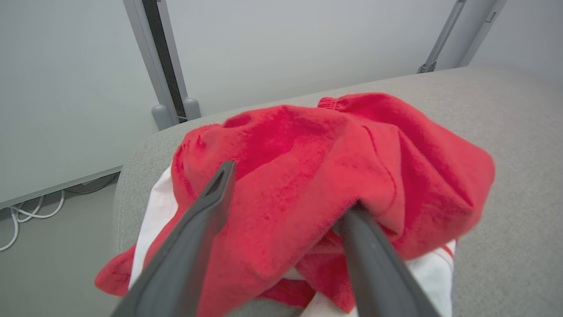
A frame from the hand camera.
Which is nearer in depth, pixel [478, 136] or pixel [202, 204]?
Pixel [202, 204]
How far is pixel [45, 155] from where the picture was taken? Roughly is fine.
19 inches
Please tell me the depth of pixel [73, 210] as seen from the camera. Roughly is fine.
23 inches
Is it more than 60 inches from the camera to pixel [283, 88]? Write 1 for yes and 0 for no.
0
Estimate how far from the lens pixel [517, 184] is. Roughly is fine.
10 inches
